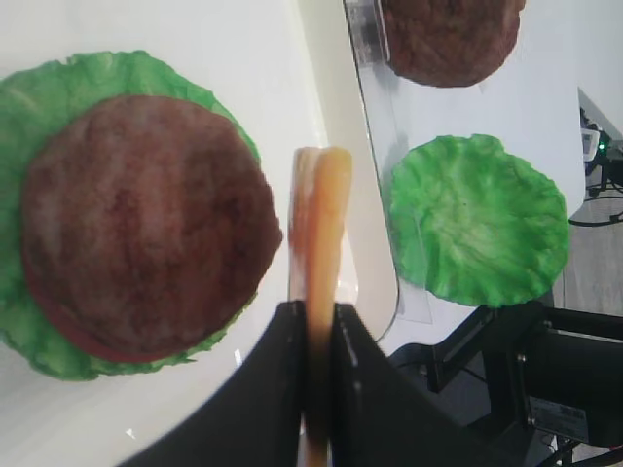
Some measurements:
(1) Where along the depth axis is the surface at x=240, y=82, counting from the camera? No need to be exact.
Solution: 24 cm.
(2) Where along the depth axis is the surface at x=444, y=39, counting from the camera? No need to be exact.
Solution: 27 cm.
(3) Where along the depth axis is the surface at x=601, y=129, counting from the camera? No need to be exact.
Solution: 108 cm.
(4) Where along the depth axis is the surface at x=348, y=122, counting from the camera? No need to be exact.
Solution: 27 cm.
